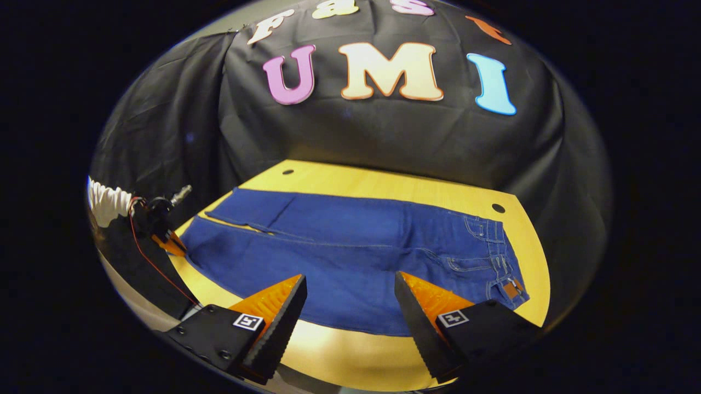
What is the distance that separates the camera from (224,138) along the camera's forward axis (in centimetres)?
76.7

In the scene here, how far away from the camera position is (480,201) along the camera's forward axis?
459mm

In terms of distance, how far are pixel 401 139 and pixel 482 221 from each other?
401 mm

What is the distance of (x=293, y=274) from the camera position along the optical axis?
0.28m

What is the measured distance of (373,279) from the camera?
0.899 ft

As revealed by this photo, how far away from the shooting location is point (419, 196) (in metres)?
0.51

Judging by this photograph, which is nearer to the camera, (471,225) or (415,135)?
(471,225)

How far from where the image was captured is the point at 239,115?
0.65 meters

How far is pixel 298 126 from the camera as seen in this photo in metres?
0.63

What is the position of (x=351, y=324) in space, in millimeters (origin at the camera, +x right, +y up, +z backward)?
(0, -209, -202)

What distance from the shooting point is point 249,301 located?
8.6 cm

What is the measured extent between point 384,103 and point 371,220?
0.44m

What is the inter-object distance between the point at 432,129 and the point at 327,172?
438 mm

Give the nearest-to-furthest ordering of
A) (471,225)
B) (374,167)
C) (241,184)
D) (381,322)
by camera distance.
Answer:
1. (381,322)
2. (471,225)
3. (374,167)
4. (241,184)

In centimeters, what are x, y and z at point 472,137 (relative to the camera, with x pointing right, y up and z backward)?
(42.2, 25.4, -46.7)

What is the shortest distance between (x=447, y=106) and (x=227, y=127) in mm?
1056

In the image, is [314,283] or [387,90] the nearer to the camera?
[314,283]

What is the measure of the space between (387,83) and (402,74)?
0.219 feet

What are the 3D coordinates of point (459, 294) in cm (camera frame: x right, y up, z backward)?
(18.0, -17.8, -21.3)

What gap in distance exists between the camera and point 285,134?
0.68 m

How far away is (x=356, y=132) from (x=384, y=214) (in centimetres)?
36.3

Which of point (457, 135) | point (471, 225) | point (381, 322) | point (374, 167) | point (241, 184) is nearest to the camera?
point (381, 322)

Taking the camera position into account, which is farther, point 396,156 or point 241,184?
point 241,184
